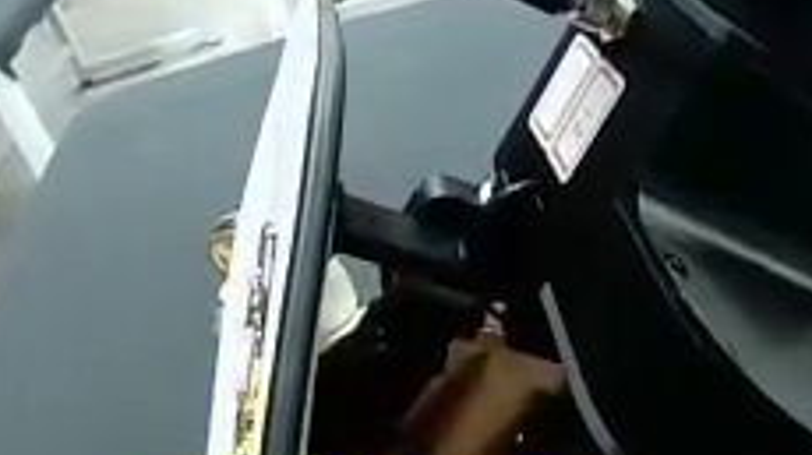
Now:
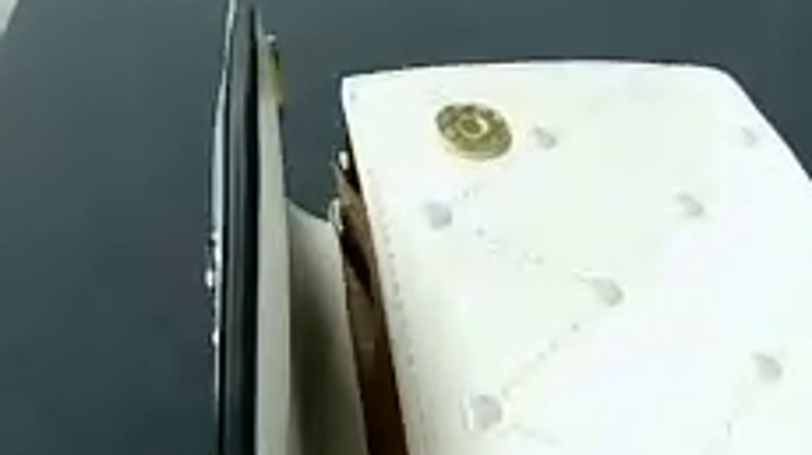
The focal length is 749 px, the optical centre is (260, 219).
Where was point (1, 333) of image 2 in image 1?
out of view
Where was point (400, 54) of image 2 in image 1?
hidden
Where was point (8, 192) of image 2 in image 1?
[29, 356]
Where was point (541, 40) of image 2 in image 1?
hidden
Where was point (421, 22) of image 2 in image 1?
hidden
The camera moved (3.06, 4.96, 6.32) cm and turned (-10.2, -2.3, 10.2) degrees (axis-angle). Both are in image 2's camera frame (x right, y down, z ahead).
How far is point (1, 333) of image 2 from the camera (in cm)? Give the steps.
In image 1: out of view, so can't triangulate
Depth by eye ≈ 38.0 cm
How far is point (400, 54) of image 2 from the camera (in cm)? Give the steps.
In image 1: hidden, so can't triangulate
Depth by eye ≈ 35.6 cm
